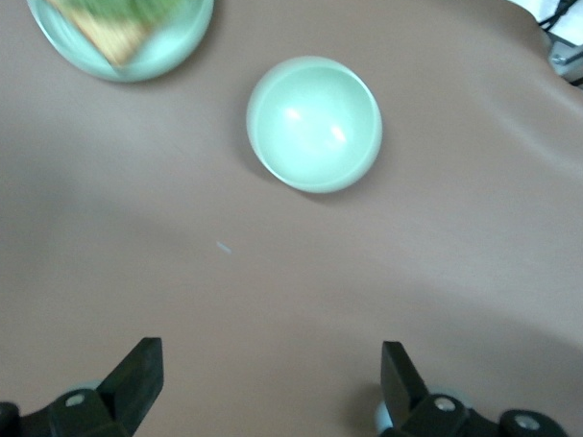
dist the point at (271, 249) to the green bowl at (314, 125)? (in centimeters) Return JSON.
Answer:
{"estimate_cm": 15.2}
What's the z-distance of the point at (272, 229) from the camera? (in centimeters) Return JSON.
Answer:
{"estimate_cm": 44.1}
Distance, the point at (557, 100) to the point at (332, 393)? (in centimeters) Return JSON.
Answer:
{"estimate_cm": 44.5}
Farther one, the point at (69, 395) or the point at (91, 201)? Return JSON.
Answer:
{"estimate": "point at (91, 201)"}
